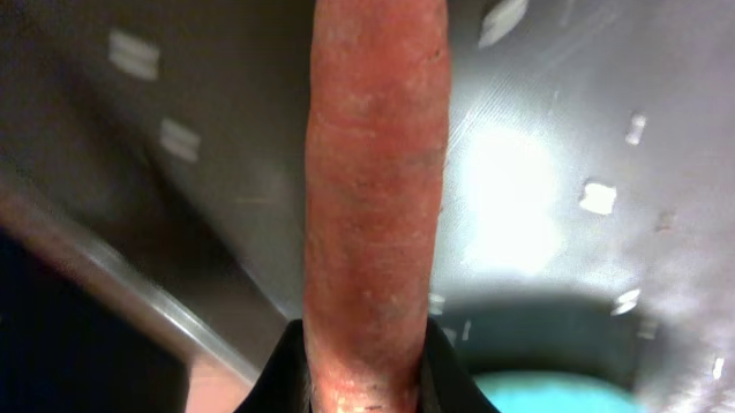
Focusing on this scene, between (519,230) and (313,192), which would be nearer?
(313,192)

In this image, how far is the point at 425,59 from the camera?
4.7 cm

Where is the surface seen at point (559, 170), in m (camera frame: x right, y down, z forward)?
(0.035, -0.007, 0.067)

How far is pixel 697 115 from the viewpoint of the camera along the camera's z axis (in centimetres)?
5.9

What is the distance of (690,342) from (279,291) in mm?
117

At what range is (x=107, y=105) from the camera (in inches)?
2.42

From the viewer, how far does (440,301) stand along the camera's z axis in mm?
95

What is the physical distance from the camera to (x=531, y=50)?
0.053m

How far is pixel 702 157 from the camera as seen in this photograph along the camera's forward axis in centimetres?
6.4

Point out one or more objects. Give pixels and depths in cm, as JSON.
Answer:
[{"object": "orange carrot", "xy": [373, 195], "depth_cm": 5.2}]

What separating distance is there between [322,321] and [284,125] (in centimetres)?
3.3

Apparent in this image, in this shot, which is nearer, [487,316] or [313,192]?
[313,192]

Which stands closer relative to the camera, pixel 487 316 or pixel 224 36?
pixel 224 36

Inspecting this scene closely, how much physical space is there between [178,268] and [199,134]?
41 mm

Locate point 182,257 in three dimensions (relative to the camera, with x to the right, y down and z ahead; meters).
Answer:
(-0.043, 0.012, 0.088)

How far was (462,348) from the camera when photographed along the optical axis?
0.111m

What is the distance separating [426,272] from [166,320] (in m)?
0.083

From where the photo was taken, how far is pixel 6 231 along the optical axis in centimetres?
8.3
